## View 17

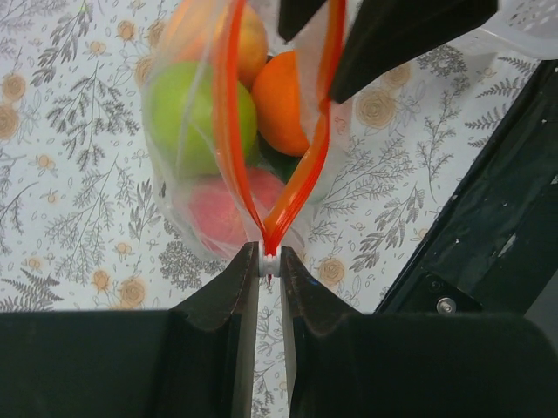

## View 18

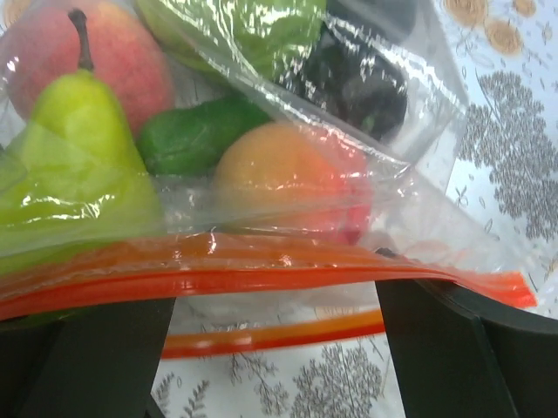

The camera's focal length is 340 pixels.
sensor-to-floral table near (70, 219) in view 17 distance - 380 mm.
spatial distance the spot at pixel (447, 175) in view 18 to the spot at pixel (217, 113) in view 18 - 165 mm.
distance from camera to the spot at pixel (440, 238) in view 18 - 230 mm.
